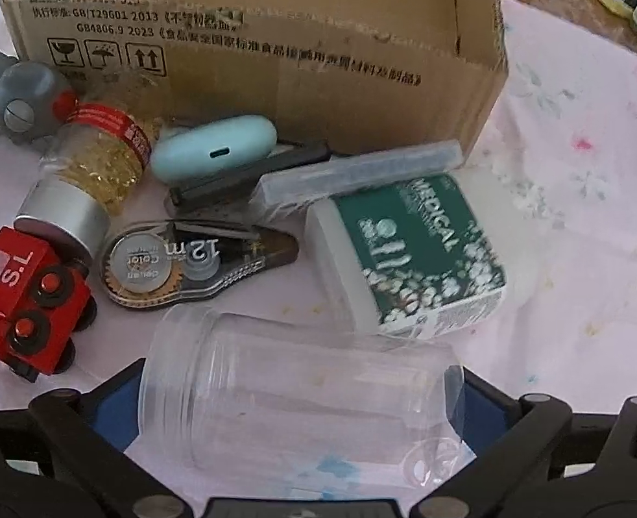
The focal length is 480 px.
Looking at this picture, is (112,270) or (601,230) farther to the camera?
(601,230)

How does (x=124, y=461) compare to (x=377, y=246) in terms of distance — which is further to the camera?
(x=377, y=246)

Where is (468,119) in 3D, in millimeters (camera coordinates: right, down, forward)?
(67, -62, 204)

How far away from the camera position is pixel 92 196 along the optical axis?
0.179 metres

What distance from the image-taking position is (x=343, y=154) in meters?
0.242

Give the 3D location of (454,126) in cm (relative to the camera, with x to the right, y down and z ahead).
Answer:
(6.3, -6.0, 21.0)

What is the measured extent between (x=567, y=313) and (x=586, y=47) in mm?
289

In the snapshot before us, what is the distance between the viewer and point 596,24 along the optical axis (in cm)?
40.3

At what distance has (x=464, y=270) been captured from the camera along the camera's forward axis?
0.175 metres

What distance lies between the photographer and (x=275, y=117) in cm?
22.7

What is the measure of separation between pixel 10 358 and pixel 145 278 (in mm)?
65

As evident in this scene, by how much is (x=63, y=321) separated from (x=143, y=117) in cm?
11.9

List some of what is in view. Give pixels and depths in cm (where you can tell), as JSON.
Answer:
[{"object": "clear plastic jar", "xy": [292, 389]}, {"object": "empty cardboard box", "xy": [215, 37], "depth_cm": 19.2}]

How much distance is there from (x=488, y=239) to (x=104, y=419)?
0.492ft

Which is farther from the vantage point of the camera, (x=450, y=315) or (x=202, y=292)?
(x=202, y=292)

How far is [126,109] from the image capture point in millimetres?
212

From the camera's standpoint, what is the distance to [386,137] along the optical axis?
225mm

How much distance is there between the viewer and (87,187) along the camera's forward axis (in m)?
0.180
